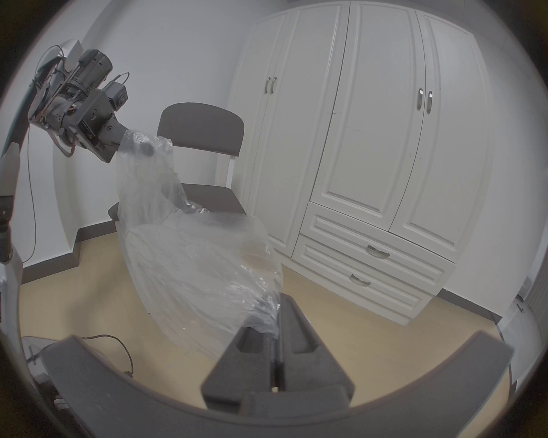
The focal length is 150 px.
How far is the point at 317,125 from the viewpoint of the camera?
624 millimetres

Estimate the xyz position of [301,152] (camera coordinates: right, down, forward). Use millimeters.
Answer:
(139, -339, 702)

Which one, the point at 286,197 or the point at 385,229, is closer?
the point at 385,229

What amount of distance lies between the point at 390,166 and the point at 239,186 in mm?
878

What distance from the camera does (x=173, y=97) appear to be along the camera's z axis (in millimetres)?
699

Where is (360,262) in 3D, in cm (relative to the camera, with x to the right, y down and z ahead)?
(42.3, 21.2, 64.6)

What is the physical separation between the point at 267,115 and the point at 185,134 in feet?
1.569

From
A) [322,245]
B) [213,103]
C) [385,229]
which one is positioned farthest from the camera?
[213,103]

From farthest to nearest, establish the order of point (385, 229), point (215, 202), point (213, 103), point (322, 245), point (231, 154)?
point (213, 103)
point (322, 245)
point (231, 154)
point (385, 229)
point (215, 202)

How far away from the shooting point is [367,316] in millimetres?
624

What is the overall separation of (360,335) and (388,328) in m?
0.209

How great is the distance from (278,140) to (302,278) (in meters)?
0.808

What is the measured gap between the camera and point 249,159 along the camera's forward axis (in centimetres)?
89.4

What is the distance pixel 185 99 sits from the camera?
2.495ft

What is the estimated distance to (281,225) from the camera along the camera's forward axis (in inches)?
34.04

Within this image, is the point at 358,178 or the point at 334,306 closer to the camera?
the point at 358,178

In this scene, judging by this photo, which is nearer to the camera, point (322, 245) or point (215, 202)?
point (215, 202)

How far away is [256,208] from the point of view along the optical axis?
949mm

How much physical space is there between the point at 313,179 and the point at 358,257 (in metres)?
0.438

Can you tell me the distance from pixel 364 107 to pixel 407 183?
37.6 centimetres

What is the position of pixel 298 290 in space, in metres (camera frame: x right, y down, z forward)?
(0.137, 0.387, 0.759)

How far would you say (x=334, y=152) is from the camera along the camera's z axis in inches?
24.24

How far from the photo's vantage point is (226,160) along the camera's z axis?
1007 millimetres
